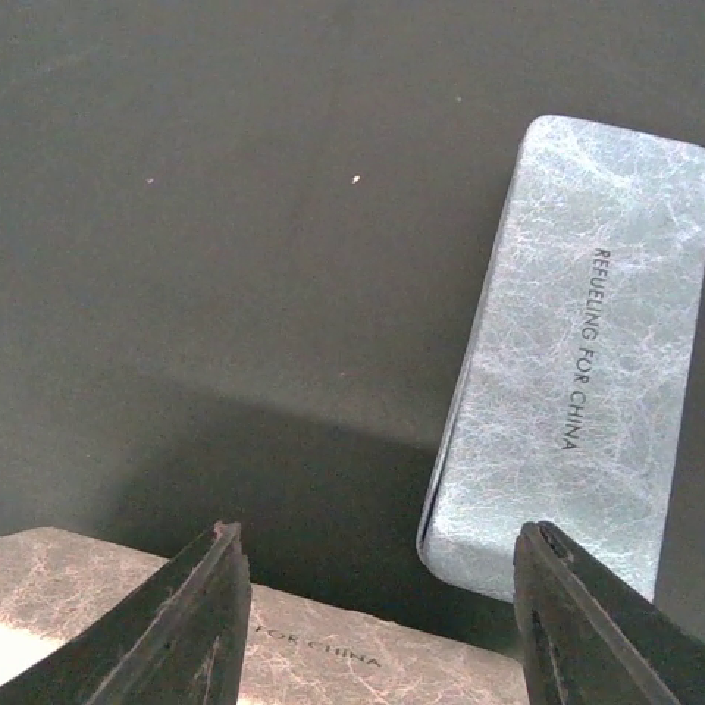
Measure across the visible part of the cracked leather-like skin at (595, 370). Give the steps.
Physical span: about 6.6 cm
Endpoints: (470, 345), (684, 388)
Span in pixels = sqrt((684 - 470)^2 + (388 - 345)^2) = 218 px
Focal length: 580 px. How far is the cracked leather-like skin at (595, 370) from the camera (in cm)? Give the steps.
Distance from the camera = focal length * physical span / span in pixels = 580 * 6.6 / 218 = 17.6 cm
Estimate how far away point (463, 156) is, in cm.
23.2
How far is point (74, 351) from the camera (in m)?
0.221
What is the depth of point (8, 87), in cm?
25.3
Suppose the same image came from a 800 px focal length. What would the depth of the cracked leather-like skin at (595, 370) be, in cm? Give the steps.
Distance from the camera = focal length * physical span / span in pixels = 800 * 6.6 / 218 = 24.2 cm
